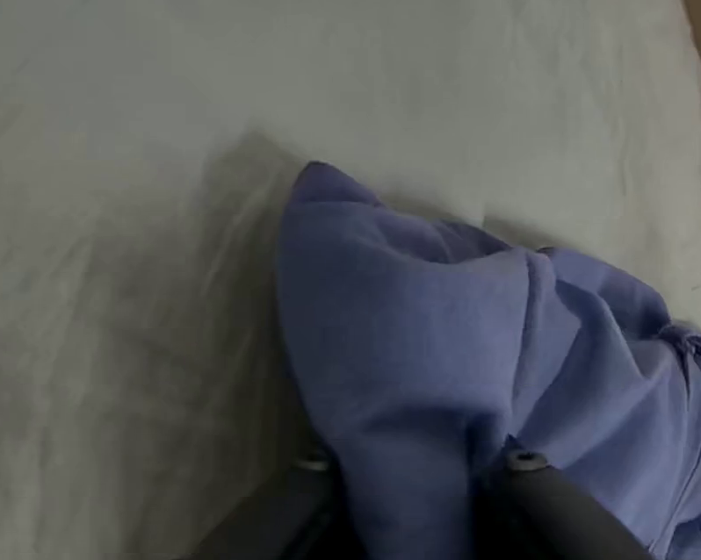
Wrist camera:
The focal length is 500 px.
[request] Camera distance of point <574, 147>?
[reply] 20.8 cm
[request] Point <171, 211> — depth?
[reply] 9.3 cm
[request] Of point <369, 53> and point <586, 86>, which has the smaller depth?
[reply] point <369, 53>
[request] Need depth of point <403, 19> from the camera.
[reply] 13.9 cm
